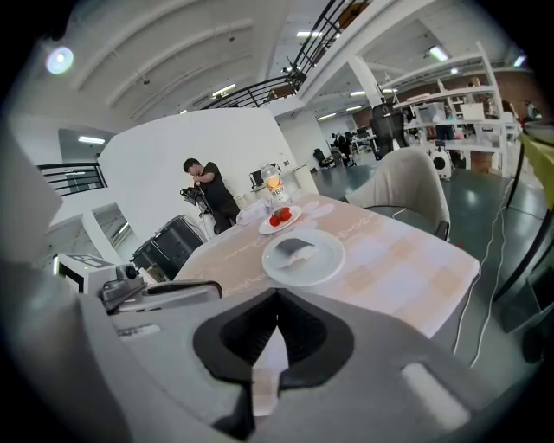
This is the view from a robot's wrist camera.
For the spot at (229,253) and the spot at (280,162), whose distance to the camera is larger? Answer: Probably the spot at (280,162).
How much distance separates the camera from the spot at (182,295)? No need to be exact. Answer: It's about 0.1 m away.
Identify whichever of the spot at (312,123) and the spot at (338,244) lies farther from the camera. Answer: The spot at (312,123) is the farther one.
